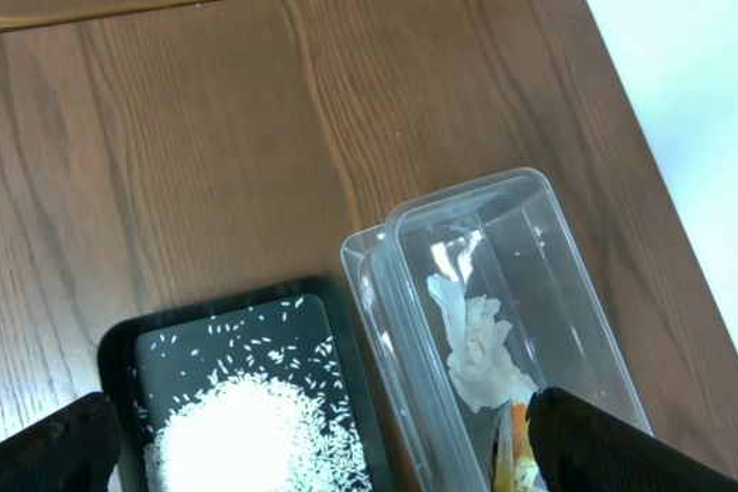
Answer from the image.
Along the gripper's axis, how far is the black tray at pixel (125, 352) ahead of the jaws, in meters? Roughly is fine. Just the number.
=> 0.22
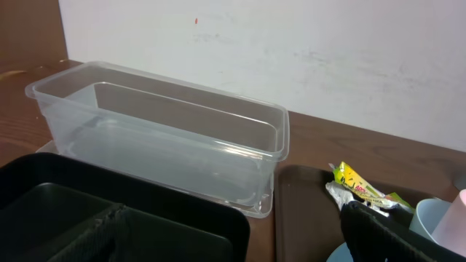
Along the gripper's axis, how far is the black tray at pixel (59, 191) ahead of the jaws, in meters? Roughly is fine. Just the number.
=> 0.15
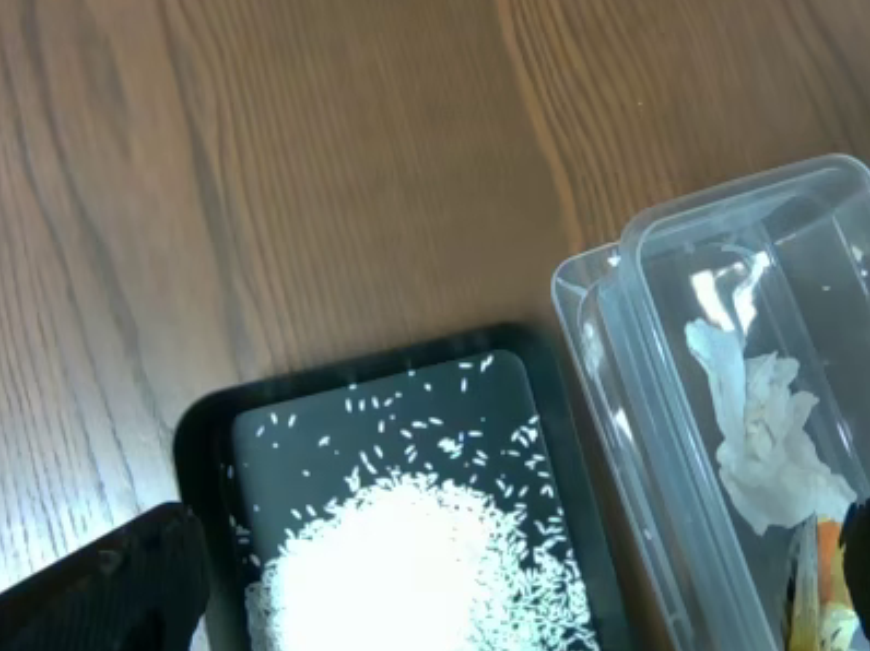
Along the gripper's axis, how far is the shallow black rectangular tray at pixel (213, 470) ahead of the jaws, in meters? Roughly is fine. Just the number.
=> 0.21
